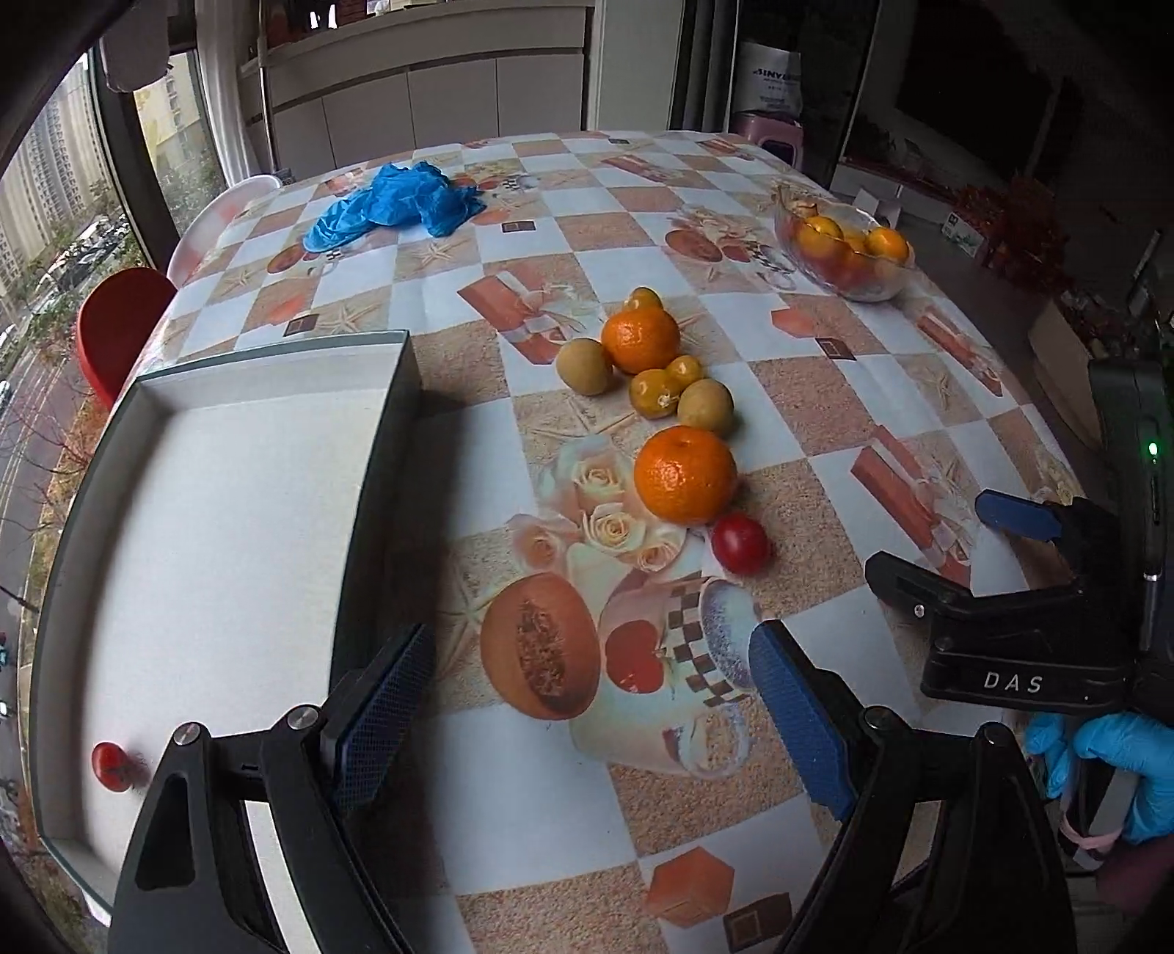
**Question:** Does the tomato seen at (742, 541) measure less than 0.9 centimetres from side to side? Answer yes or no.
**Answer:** No.

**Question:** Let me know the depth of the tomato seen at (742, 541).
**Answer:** 15.8 centimetres.

